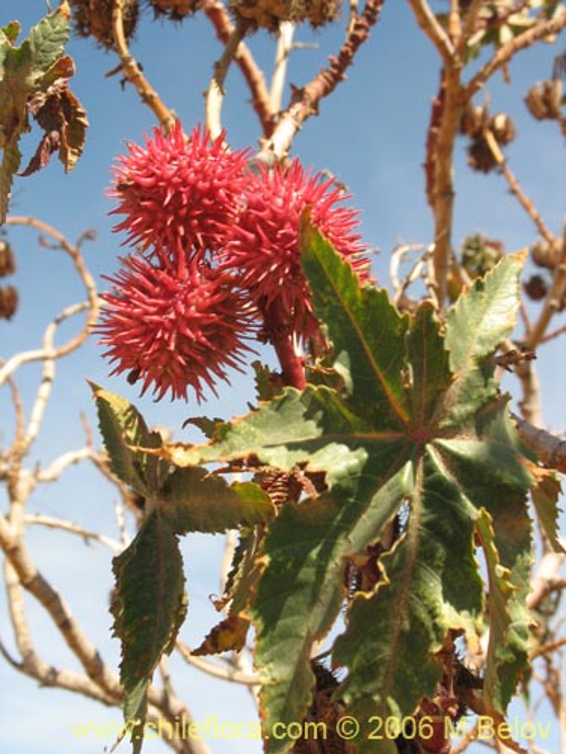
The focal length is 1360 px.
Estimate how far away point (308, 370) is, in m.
0.262
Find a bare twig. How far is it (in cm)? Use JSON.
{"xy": [221, 79], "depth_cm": 36.1}
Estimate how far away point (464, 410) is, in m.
0.220
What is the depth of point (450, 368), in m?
0.217
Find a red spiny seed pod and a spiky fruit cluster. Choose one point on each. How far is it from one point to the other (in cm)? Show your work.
Red spiny seed pod: pixel (281, 242), depth ≈ 24.3 cm
Spiky fruit cluster: pixel (210, 260), depth ≈ 25.8 cm
Gap across the image ≈ 1.4 cm
Depth gap = 25.8 − 24.3 = 1.5 cm
Total distance = √(gap across the image² + depth gap²) = √(1.4² + 1.5²) = 2.1 cm
